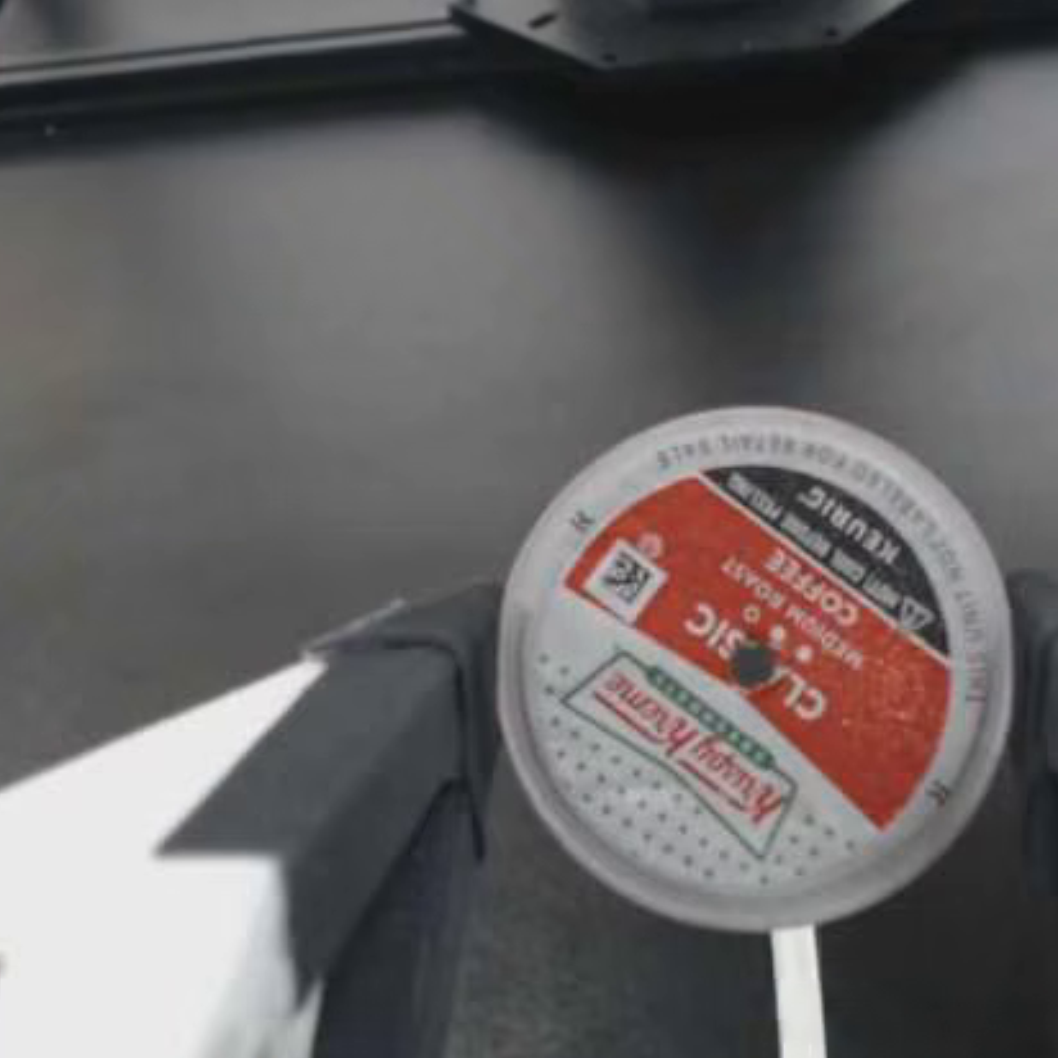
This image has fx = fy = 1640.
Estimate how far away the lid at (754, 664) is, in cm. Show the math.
Physical size: about 3.8 cm
Edges: (754, 409), (754, 928)
Size in the image = 928 - 409 = 519 px
Distance = focal length * physical size / size in the image = 1640 * 3.8 / 519 = 12.0 cm
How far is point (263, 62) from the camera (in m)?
0.622
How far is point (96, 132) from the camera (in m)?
0.620
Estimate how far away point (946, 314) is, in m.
0.497
